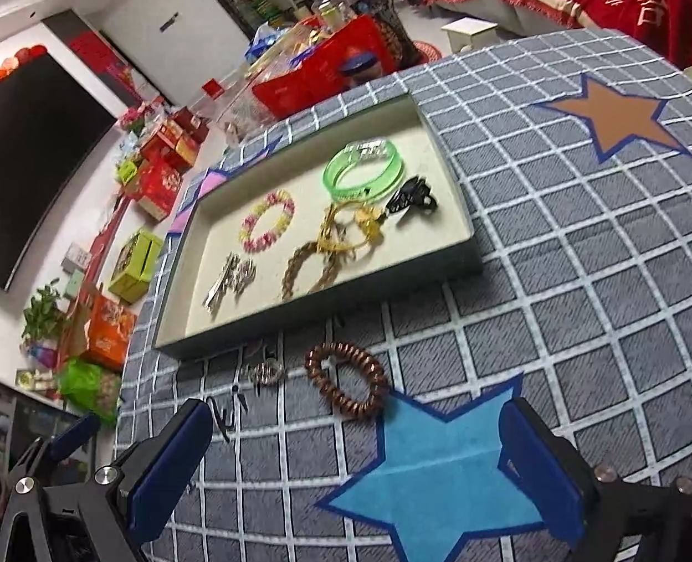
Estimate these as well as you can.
What's the camera depth reading for the brown star at (616, 116), in cm? 21.2 cm.
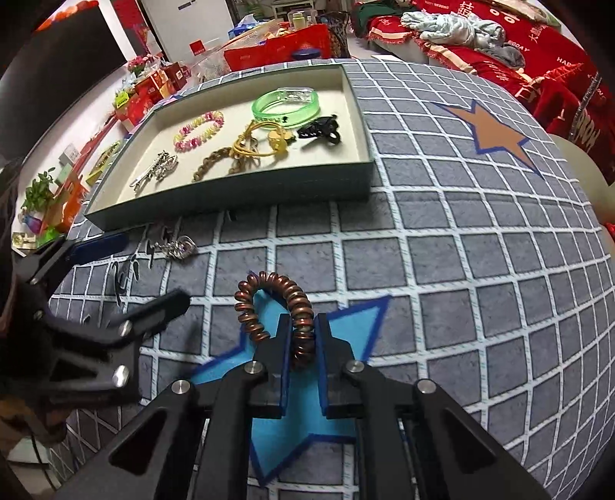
What's the camera depth reading for the grey checked cloth at (480, 250), in cm? 13.1 cm.
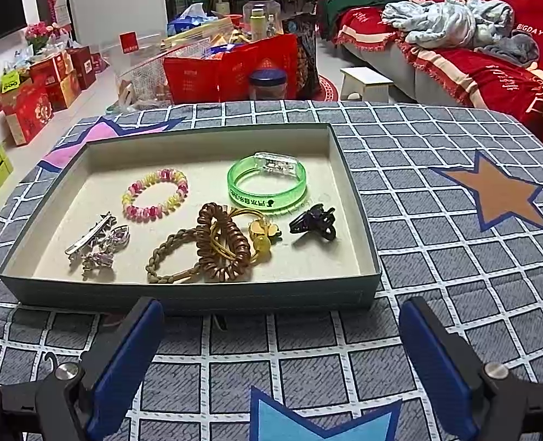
What's the camera depth reading for the yellow hair clip at (260, 237), in cm? 25.6 cm.
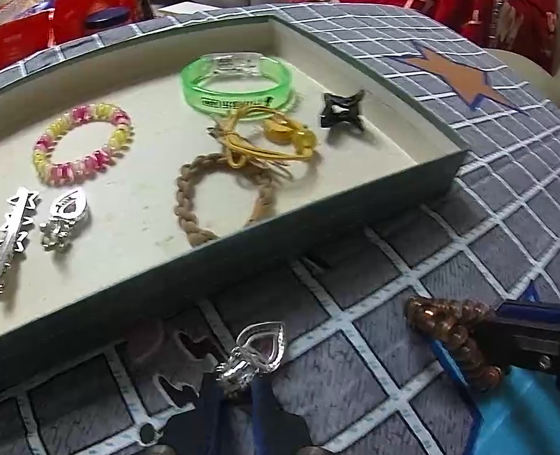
What's the camera depth reading for the silver heart-shaped hair clip at (255, 357), in cm? 12.8 cm.
